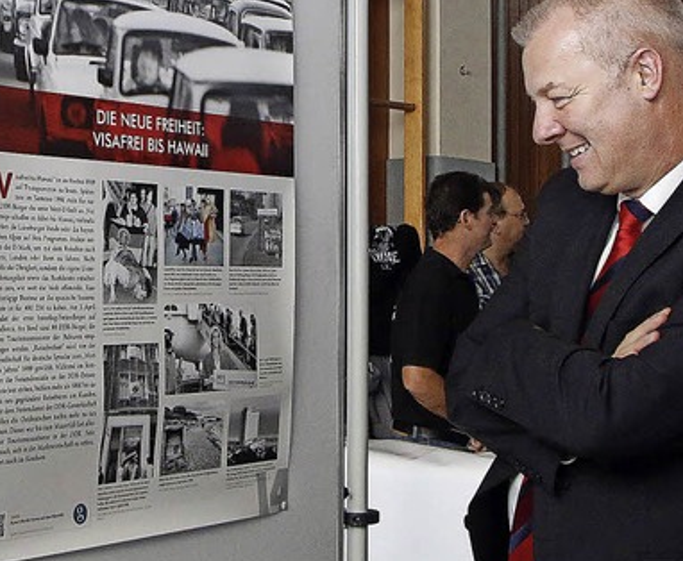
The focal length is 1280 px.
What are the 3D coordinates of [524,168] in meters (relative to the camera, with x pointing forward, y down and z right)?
(7.28, -0.64, 1.05)

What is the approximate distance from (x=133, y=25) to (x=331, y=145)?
411mm

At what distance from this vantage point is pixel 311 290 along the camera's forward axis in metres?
2.01

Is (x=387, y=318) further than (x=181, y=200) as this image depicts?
Yes

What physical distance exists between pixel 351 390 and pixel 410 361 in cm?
212

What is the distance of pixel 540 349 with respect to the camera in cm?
184

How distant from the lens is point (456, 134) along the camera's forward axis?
667 centimetres

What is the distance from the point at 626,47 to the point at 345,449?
2.55 ft

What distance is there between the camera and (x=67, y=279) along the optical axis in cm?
166

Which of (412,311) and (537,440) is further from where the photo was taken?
(412,311)

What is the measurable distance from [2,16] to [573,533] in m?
1.03

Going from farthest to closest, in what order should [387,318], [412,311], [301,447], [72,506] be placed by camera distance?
[387,318], [412,311], [301,447], [72,506]

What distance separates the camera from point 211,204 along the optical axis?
6.04 ft

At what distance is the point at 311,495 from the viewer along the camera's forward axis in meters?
2.03

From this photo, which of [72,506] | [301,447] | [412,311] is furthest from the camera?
[412,311]

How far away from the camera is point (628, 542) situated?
1745 millimetres

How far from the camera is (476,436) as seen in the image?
192cm

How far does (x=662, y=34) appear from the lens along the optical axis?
6.30ft

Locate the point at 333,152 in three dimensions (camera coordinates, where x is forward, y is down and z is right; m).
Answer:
(2.05, -0.20, -0.01)

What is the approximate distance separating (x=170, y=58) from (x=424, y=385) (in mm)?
2466

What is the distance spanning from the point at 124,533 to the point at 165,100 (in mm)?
597

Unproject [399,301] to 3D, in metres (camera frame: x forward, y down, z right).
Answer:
(4.35, 0.07, 0.20)

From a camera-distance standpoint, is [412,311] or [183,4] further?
[412,311]
